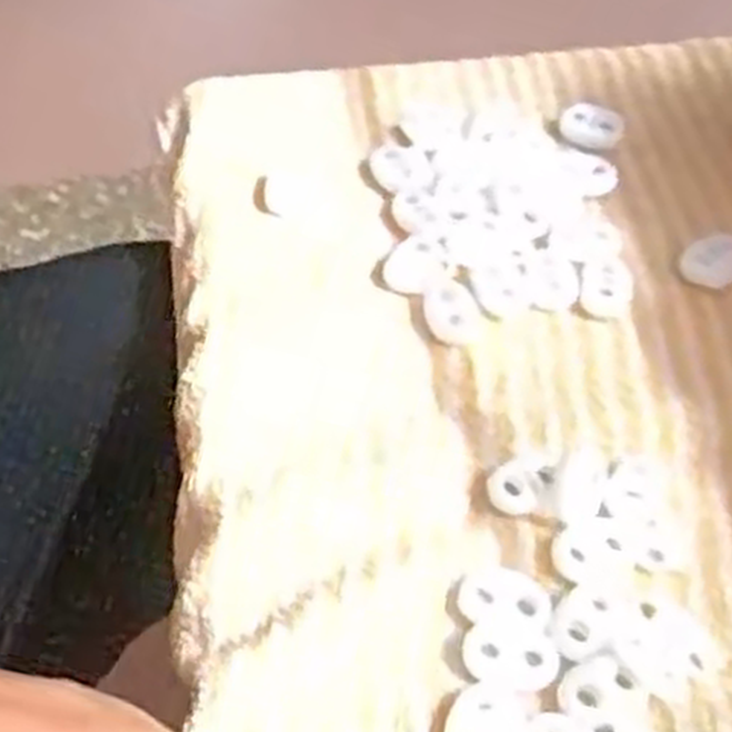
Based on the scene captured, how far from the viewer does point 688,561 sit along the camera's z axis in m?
0.295

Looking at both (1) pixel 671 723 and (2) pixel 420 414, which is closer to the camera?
(1) pixel 671 723

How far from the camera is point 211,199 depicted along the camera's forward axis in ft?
1.227

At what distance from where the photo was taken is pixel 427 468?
1.019 ft

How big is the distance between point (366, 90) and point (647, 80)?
10.1cm

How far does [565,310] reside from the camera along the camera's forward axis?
34.6 centimetres

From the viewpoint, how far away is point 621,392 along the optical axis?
327mm

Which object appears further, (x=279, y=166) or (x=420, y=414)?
(x=279, y=166)

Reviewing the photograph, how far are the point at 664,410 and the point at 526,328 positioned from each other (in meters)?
0.047

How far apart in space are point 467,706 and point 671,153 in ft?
0.698

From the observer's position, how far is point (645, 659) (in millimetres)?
273

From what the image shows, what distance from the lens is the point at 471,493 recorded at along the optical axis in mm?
306

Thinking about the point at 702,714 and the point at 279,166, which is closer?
the point at 702,714

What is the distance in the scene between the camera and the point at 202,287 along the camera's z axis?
1.156 ft

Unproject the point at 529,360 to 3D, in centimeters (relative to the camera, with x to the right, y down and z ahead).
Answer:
(4.8, -0.2, 33.7)

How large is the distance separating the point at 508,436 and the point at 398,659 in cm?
7.2

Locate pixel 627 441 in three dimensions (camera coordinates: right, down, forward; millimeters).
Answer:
(71, 21, 315)

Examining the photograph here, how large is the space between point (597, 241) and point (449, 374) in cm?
6.8

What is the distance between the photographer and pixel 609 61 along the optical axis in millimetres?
425

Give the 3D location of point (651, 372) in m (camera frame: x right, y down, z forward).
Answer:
(0.082, 0.002, 0.333)

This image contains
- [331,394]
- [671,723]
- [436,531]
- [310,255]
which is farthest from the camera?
[310,255]

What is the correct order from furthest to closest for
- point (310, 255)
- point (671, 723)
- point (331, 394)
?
point (310, 255) > point (331, 394) > point (671, 723)

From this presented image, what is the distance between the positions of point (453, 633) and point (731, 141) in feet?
0.686
